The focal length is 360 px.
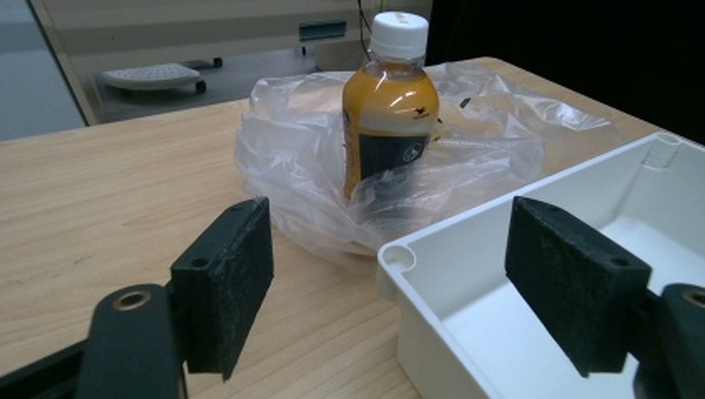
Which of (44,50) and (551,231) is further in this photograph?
(44,50)

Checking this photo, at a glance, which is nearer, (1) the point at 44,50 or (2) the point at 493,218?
(2) the point at 493,218

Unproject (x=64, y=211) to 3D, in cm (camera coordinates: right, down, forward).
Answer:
(-23.8, 1.0, 29.5)

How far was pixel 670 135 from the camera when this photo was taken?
299 millimetres

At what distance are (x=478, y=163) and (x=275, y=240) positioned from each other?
6.47 inches

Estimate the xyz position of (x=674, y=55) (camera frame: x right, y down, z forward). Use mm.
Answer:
(958, -431, 1070)

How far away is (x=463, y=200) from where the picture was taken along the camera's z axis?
0.205 metres

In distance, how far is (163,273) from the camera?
255 mm

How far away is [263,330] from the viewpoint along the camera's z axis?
9.01 inches

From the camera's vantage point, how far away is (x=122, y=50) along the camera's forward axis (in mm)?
1165

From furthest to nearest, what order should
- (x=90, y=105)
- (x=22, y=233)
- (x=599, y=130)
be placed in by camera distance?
(x=90, y=105)
(x=599, y=130)
(x=22, y=233)

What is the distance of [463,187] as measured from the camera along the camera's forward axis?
20.6 centimetres

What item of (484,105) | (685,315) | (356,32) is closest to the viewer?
(685,315)

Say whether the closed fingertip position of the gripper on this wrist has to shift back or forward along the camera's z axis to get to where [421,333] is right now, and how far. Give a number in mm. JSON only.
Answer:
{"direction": "forward", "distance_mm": 54}

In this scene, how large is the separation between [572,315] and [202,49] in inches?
57.52

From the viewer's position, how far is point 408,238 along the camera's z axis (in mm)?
188

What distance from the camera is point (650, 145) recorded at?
0.967 feet

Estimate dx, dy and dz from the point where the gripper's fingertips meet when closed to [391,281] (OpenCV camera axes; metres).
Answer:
(0.008, 0.031, 0.055)

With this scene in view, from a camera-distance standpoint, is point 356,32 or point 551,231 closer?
point 551,231

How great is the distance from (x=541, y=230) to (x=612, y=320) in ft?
0.079

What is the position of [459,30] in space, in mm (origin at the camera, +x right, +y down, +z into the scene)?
(418, -664, 1408)

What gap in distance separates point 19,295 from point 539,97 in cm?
44.9

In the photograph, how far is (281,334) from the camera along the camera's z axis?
0.745ft

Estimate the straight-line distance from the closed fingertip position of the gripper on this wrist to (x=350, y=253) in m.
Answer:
0.157

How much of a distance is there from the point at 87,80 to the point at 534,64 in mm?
1704

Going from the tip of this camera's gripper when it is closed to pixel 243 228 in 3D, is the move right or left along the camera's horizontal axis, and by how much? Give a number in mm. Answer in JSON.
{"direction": "left", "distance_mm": 35}

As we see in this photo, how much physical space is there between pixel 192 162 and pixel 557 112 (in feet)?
1.171
